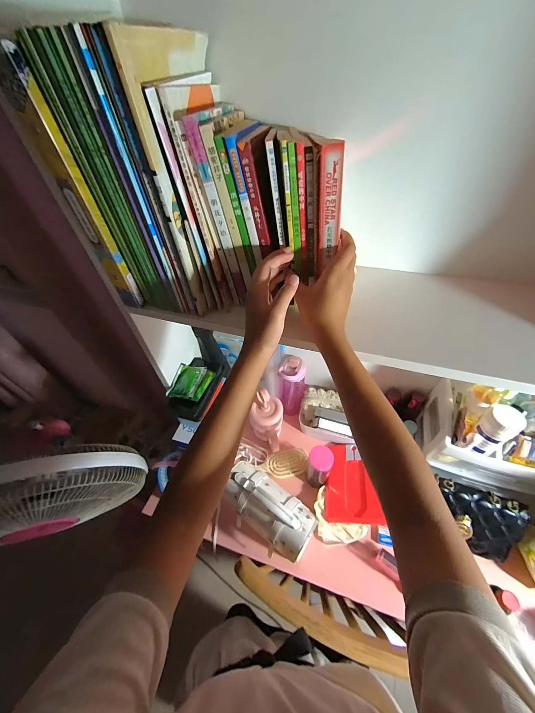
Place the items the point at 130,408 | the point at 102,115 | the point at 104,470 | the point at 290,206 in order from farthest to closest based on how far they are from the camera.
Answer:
the point at 130,408, the point at 104,470, the point at 290,206, the point at 102,115

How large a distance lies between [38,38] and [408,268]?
1.859ft

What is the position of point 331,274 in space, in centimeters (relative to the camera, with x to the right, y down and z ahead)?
(8.0, -10.2, 33.4)

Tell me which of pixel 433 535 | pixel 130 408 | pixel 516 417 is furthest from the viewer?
pixel 130 408

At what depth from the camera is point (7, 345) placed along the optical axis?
130.8 centimetres

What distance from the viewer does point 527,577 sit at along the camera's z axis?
55.1cm

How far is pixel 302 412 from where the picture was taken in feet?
2.631

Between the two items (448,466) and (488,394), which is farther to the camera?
(448,466)

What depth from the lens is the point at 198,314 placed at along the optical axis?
16.70 inches

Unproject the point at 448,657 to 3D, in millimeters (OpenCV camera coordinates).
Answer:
(117, 195, 174)

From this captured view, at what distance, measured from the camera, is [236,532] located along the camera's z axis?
0.661 meters

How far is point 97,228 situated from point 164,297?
0.121 meters

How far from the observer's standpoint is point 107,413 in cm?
142.6

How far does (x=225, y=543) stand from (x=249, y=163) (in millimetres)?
757

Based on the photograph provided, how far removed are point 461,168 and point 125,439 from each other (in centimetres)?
157.1

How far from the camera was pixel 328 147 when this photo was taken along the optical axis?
275mm

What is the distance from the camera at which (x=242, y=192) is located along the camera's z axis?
322mm

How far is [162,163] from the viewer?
11.22 inches

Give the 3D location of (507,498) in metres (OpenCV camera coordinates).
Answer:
(0.523, 0.309, 0.585)

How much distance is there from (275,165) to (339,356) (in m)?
0.230

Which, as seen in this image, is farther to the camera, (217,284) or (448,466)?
(448,466)

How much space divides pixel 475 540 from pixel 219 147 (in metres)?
0.847

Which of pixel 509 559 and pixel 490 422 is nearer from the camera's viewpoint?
pixel 490 422
